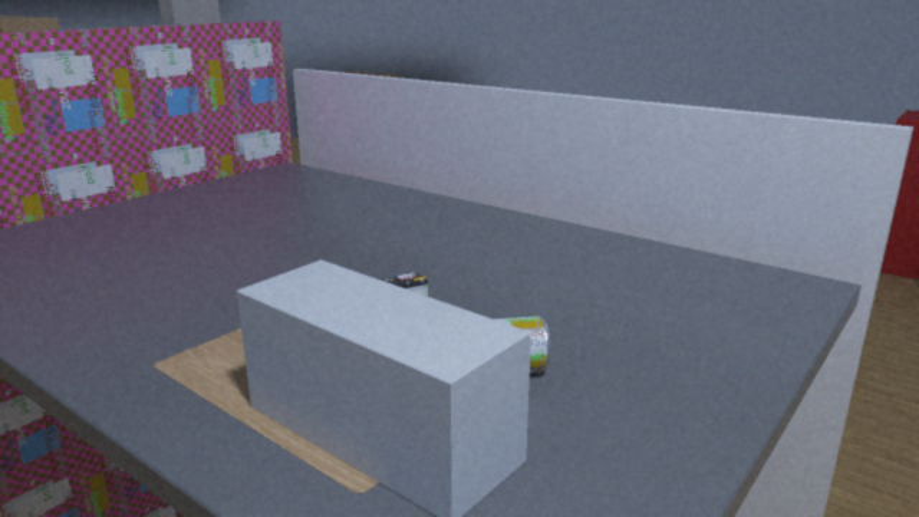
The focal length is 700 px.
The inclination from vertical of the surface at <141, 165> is 0°.
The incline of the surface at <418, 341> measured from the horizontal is 0°.
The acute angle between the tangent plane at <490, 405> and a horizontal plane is 90°.
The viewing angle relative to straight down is 69°.
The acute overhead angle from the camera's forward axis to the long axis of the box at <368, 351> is 51°.
